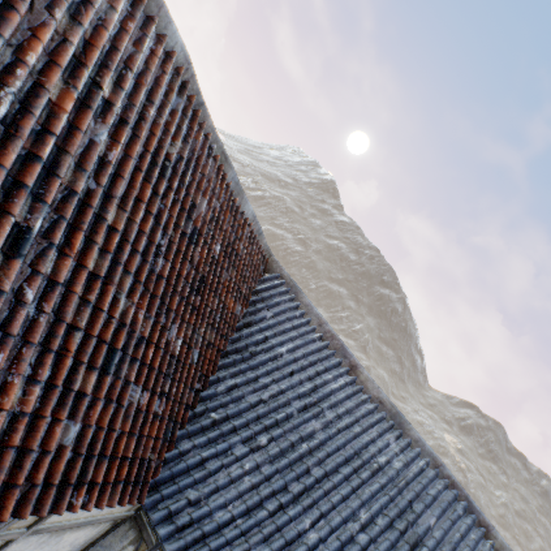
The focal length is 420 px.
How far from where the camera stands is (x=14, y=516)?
9.72ft

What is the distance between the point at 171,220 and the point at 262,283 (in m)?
3.44

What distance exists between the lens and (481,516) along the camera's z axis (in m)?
5.77

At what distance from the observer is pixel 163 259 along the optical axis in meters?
4.56

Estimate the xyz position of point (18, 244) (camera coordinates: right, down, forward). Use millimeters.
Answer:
(-1647, -199, 2799)

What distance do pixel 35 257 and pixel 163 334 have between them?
74.5 inches

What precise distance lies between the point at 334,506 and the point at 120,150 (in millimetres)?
4785

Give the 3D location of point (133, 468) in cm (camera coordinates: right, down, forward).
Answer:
(-142, 194, 426)

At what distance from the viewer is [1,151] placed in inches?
104

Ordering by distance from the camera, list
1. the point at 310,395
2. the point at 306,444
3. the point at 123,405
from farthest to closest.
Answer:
the point at 310,395 → the point at 306,444 → the point at 123,405

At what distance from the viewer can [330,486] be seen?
5398 millimetres

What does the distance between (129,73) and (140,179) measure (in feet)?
2.90

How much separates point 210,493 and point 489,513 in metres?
92.4

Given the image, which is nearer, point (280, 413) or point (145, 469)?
point (145, 469)

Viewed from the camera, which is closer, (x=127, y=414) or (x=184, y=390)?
(x=127, y=414)

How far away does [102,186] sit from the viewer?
3.46m

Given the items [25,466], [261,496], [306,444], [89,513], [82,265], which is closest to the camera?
[25,466]

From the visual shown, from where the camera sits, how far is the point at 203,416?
5543mm

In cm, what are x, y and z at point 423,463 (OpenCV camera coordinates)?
(225, 284, 613)

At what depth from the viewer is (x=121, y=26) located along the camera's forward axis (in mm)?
3616

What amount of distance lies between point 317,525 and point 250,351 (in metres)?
2.61

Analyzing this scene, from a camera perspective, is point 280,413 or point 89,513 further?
point 280,413

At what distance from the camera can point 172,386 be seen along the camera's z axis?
195 inches
